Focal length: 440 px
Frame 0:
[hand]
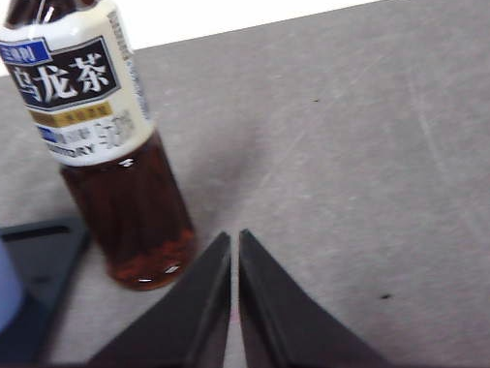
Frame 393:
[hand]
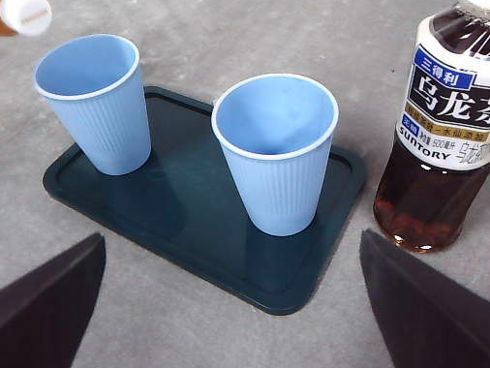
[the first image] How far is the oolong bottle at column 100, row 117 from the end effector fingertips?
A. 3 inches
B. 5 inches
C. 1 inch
B.
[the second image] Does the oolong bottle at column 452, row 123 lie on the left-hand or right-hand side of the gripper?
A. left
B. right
B.
